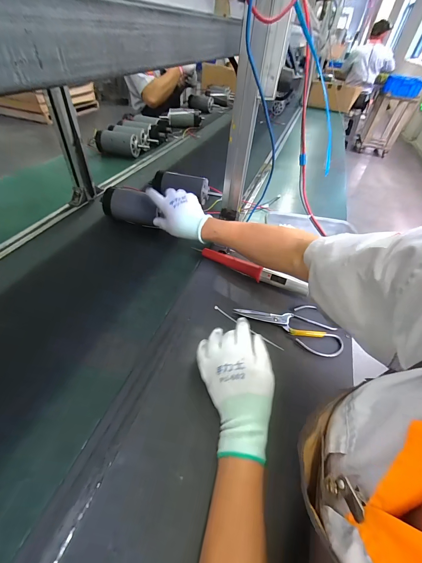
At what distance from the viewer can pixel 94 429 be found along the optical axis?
0.33 m

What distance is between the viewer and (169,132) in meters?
1.14

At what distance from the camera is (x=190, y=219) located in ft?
1.70

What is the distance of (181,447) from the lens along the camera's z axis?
32.6 centimetres

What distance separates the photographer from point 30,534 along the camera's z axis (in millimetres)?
259

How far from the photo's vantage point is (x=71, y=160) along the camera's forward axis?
25.77 inches

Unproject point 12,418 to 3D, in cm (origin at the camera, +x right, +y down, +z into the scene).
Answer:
(-27.2, 18.7, 34.0)

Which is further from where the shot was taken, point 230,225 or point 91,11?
point 230,225

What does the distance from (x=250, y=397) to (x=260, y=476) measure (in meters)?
0.08

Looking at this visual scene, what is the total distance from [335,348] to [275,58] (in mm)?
487

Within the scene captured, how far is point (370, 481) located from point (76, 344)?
1.371ft

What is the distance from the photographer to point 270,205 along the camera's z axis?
79.9 centimetres

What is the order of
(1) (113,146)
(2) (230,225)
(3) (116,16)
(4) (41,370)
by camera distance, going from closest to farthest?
(3) (116,16) < (4) (41,370) < (2) (230,225) < (1) (113,146)

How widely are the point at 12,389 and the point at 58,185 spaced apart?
753mm

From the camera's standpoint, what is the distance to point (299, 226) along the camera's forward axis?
66.1 centimetres

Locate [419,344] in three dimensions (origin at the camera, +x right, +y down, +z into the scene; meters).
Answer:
(0.169, 0.051, 0.201)

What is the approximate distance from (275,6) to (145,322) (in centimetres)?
52.1

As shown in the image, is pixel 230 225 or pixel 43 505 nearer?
pixel 43 505

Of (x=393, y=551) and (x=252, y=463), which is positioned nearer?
(x=393, y=551)

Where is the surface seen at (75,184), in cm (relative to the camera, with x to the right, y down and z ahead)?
(-38.5, -27.4, 70.5)

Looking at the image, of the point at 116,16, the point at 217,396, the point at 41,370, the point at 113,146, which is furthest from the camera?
the point at 113,146

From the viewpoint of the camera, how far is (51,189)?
2.846 feet

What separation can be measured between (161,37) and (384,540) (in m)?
0.39
